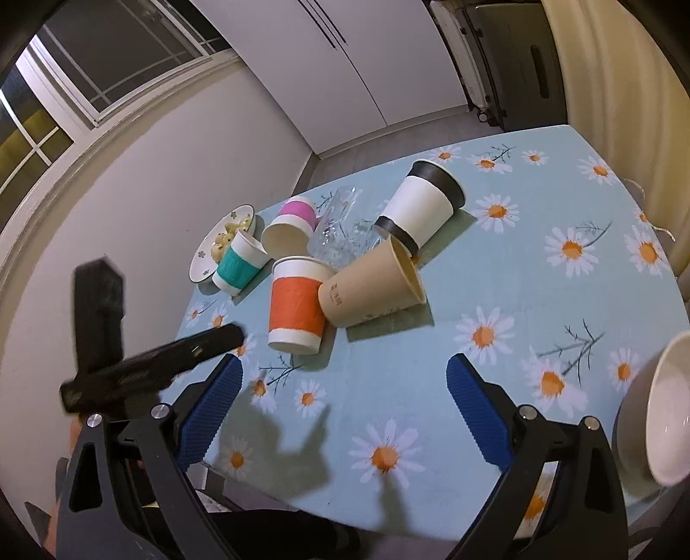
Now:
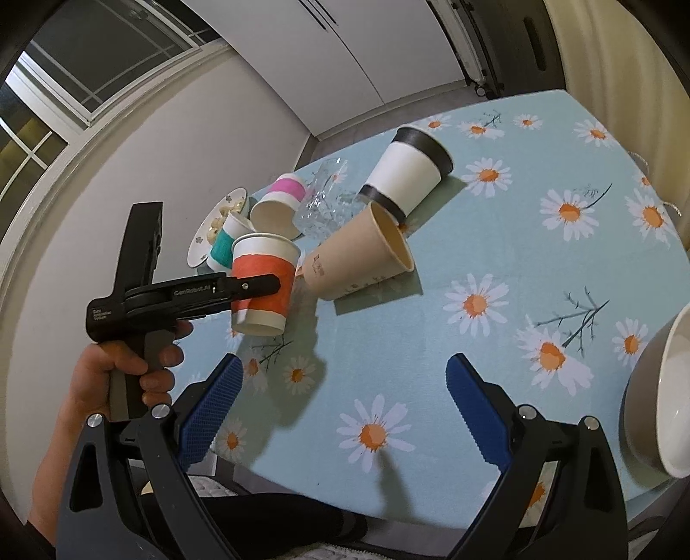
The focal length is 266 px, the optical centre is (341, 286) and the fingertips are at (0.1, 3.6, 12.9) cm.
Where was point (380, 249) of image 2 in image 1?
[398, 281]
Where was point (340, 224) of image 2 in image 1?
[356, 253]
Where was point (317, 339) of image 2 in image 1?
[328, 365]
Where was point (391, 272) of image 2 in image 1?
[406, 303]
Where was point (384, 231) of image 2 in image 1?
[402, 265]
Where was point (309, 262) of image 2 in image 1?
[326, 291]
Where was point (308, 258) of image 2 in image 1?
[325, 286]
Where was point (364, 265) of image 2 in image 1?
[381, 296]
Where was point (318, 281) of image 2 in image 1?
[334, 309]
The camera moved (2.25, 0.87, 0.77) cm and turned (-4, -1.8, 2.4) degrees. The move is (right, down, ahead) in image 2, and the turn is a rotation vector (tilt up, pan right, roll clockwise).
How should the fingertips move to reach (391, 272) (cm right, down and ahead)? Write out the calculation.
In image 1: (406, 303)
Lens distortion: small
Without the rotation = (406, 303) rotated by (4, 1.8, -2.4) degrees = (415, 282)
Parallax in x = 415 - 391 = 24 px
Pixels from centre = 415 - 341 = 74 px
Depth = (focal length * move right - pixels from centre * move ahead) / parallax = (266 * 2.25 - 74 * 0.77) / 24 = (598.5 - 56.98) / 24 = 541.52 / 24 = 22.6 cm
Right of the camera = (x - centre x) * depth / focal length = (391 - 341) * 22.6 / 266 = 4.2 cm
Down from the camera = (y - centre y) * depth / focal length = (272 - 286) * 22.6 / 266 = -1.2 cm
From the fingertips = (right, down, depth) - fingertips = (4.2, -1.2, 22.6) - (0.1, 3.6, 12.9) = (4.1, -4.8, 9.7) cm
Between the fingers? no
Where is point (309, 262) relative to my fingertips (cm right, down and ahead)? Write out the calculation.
In image 1: (326, 291)
Lens distortion: small
Without the rotation = (326, 291) rotated by (4, 1.8, -2.4) degrees = (334, 273)
Parallax in x = 334 - 309 = 25 px
Pixels from centre = 334 - 341 = -7 px
Depth = (focal length * move right - pixels from centre * move ahead) / parallax = (266 * 2.25 - (-7) * 0.77) / 25 = (598.5 - (-5.39)) / 25 = 603.89 / 25 = 24.2 cm
Right of the camera = (x - centre x) * depth / focal length = (309 - 341) * 24.2 / 266 = -2.9 cm
Down from the camera = (y - centre y) * depth / focal length = (262 - 286) * 24.2 / 266 = -2.2 cm
From the fingertips = (right, down, depth) - fingertips = (-2.9, -2.2, 24.2) - (0.1, 3.6, 12.9) = (-3.0, -5.8, 11.3) cm
Between the fingers? no
